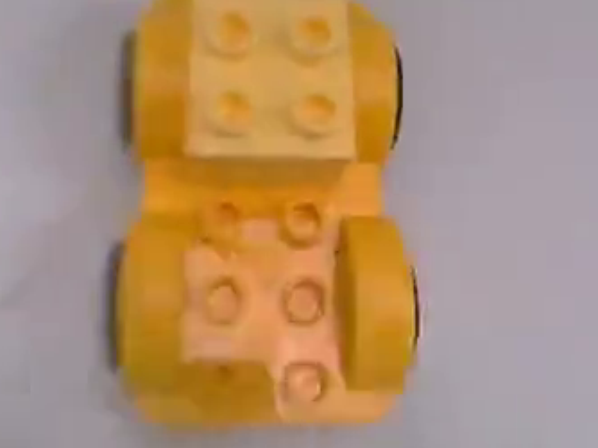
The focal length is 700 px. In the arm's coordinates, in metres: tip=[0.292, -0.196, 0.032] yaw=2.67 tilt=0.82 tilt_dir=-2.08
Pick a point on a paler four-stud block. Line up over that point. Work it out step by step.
Paler four-stud block: at (269, 77)
Spot straight below the gripper: (268, 428)
Offset right in the picture ≈ 0.000 m
Offset up in the picture ≈ 0.068 m
Picture right, in the arm's axes = (cos(yaw), sin(yaw)) = (cos(2.67), sin(2.67)) = (-0.891, 0.454)
Picture up, in the arm's axes = (-sin(yaw), cos(yaw)) = (-0.454, -0.891)
Move = offset right · picture right + offset up · picture up = 0.000 · (-0.891, 0.454) + 0.068 · (-0.454, -0.891) = (-0.031, -0.061) m
Target = tip + move = (0.292, -0.196) + (-0.031, -0.061) = (0.261, -0.257) m
Distance to move = √((-0.031)² + (-0.061)²) = 0.068 m
Lined up before the move (within 0.02 m)? 0.068 ≥ 0.02, so no
